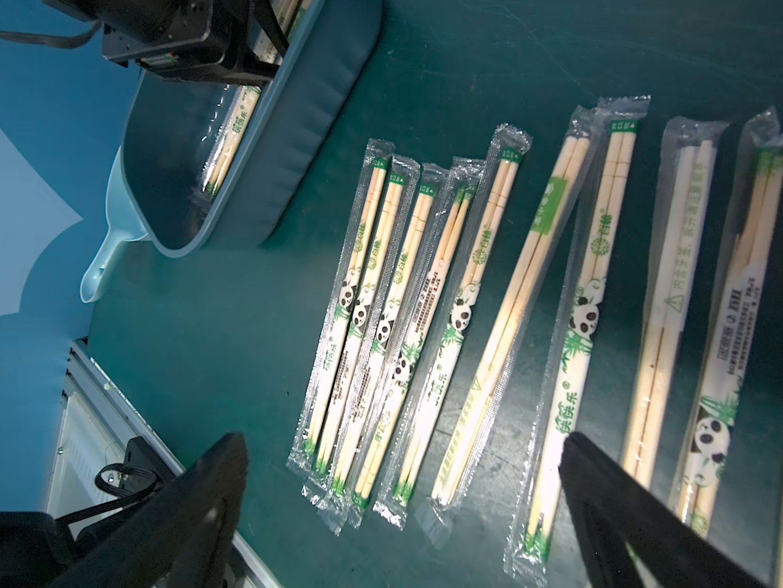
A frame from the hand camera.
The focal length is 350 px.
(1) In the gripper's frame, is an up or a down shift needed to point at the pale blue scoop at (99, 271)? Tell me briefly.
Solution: The gripper should go down.
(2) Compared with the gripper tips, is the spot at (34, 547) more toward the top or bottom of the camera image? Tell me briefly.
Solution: The spot at (34, 547) is closer to the bottom edge than the gripper tips.
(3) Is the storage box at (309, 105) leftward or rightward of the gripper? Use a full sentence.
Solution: Relative to the gripper, the storage box at (309, 105) is on the left.
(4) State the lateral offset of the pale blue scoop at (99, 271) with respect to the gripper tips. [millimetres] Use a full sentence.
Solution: The left-right offset of the pale blue scoop at (99, 271) with respect to the end effector is 325 mm to the left.
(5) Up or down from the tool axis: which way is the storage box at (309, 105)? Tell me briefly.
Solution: Move up.
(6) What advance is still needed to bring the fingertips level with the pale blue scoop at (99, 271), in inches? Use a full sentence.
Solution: The fingertips would draw even with the pale blue scoop at (99, 271) after a forward move of 10.7 in.
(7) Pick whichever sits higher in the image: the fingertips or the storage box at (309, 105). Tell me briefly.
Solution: The storage box at (309, 105) is higher in the image.
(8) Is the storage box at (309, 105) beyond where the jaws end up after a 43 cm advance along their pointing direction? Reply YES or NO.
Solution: NO
